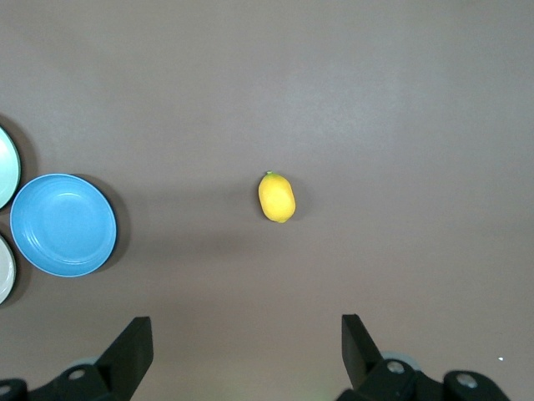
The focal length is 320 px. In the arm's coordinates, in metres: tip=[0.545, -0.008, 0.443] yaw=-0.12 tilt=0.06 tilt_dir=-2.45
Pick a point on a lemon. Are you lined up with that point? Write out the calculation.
Lemon: at (277, 197)
Where the gripper would land: (269, 200)
Gap right in the picture ≈ 0.013 m
Gap up in the picture ≈ 0.006 m
Picture right, in the arm's axes = (cos(yaw), sin(yaw)) = (cos(-0.12), sin(-0.12)) = (0.993, -0.120)
Picture up, in the arm's axes = (-sin(yaw), cos(yaw)) = (0.120, 0.993)
Move = gap right × picture right + gap up × picture up = 0.013 × (0.993, -0.120) + 0.006 × (0.120, 0.993) = (0.014, 0.004) m
New position = tip + move = (0.545, -0.008) + (0.014, 0.004) = (0.559, -0.004) m
Length of the move = √(0.014² + 0.004²) = 0.015 m
Lined up (within 0.02 m)? 0.015 < 0.02, so yes
